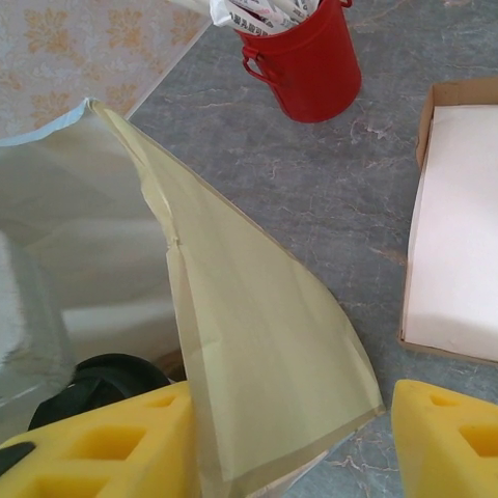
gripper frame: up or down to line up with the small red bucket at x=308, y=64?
up
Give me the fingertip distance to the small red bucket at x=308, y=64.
0.318m
